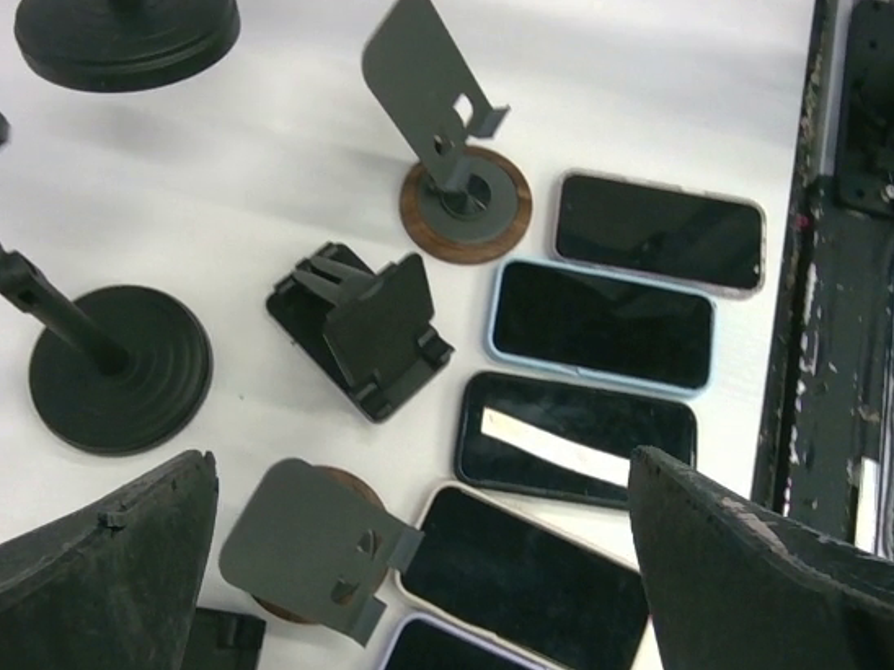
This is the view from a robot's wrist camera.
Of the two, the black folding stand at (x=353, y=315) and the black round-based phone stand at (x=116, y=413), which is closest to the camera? the black folding stand
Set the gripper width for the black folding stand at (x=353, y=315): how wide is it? 107 mm
